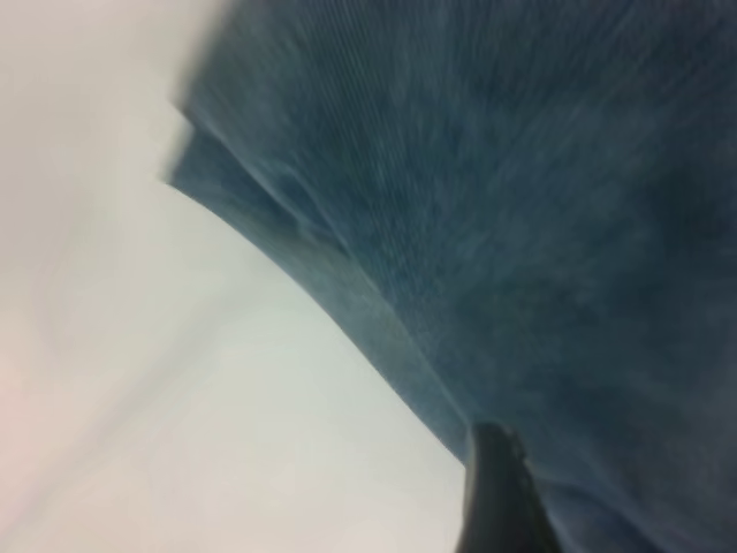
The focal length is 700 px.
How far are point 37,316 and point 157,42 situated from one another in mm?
101

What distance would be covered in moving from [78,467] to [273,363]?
0.084 meters

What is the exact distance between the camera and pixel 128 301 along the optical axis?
23.2cm

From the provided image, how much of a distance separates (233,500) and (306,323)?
7.0cm

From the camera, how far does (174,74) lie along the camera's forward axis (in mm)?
209

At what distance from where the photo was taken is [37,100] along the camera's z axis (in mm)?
220

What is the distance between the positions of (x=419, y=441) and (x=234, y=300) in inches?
2.95

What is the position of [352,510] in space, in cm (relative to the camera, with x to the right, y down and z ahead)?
(-0.3, 7.6, 23.4)

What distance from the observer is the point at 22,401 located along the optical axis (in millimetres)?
248

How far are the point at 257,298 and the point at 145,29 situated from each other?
8.6 centimetres

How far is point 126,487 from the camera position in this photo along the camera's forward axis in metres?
0.248

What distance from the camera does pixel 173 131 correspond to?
0.705ft

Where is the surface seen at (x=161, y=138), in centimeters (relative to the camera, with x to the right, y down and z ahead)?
(-6.2, -4.4, 21.6)

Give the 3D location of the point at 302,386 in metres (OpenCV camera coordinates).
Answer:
(-0.019, 0.034, 0.228)

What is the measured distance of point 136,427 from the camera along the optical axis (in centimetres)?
24.2

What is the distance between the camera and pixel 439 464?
0.738 feet

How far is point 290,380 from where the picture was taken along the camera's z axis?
22.8 cm
